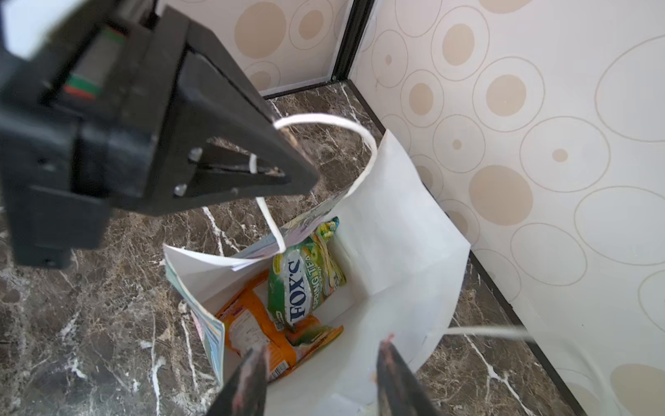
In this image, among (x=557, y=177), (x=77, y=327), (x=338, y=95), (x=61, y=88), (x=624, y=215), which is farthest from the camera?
(x=338, y=95)

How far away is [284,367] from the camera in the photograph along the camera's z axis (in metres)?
0.32

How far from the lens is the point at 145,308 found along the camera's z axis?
1.193 feet

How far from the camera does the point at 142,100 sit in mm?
68

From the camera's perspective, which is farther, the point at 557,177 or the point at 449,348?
the point at 449,348

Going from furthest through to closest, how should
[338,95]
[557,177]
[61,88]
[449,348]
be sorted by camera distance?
[338,95]
[449,348]
[557,177]
[61,88]

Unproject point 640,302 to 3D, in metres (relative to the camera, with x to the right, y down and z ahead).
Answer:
(0.416, 0.118, 0.397)

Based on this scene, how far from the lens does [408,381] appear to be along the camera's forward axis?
0.08 metres

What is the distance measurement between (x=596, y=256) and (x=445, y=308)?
15.06 inches

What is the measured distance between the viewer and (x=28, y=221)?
6.9 centimetres

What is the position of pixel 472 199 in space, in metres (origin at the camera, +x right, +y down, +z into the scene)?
(0.268, -0.016, 0.547)

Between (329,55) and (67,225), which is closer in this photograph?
(67,225)

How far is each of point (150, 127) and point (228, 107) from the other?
1.30 inches

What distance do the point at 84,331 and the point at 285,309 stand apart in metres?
0.25

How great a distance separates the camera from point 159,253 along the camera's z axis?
15.56 inches

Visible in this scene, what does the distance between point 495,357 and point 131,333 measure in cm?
54.9

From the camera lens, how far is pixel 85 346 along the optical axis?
0.33 meters

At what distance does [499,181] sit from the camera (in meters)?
0.49

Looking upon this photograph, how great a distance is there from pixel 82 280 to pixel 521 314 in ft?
2.35

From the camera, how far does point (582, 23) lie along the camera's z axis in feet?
1.12

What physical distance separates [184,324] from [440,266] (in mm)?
334

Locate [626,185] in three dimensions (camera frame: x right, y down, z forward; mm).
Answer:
(368, -27, 365)

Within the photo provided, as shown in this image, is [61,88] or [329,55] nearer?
[61,88]
